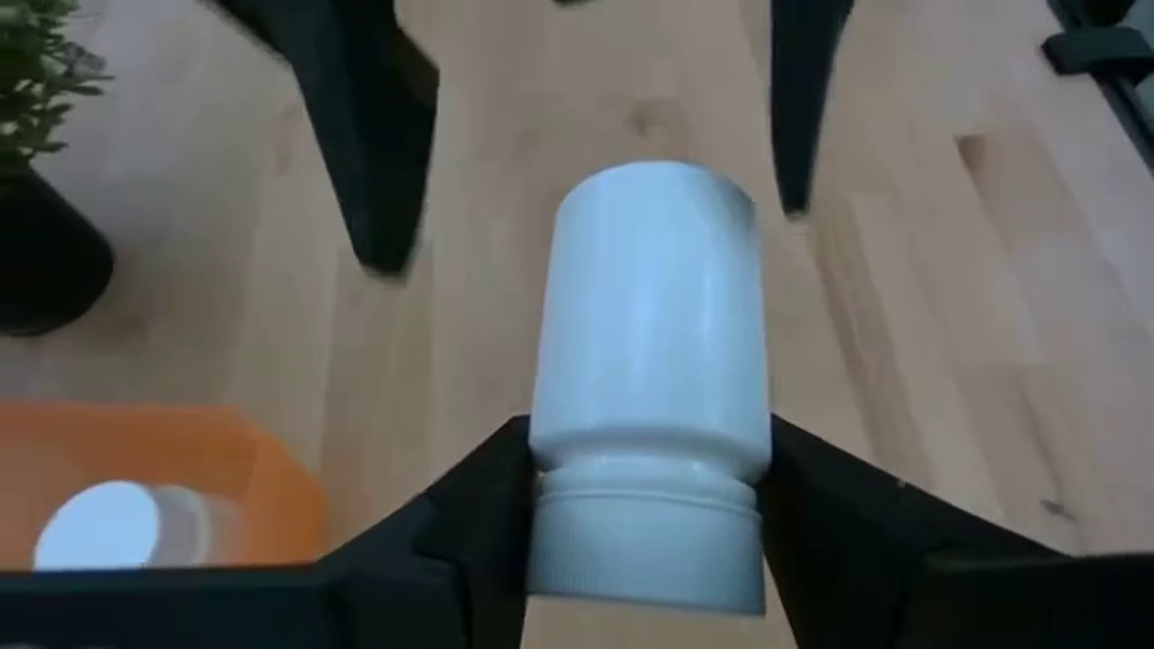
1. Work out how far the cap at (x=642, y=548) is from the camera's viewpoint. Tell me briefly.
Somewhere near 7.8 cm.
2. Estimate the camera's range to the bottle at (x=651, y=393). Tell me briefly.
8.4 cm.
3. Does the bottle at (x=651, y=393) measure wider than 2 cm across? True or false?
True
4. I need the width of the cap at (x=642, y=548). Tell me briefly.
Around 1.4 cm, I'd say.
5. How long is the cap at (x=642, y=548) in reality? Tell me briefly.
Maybe 3.3 cm.
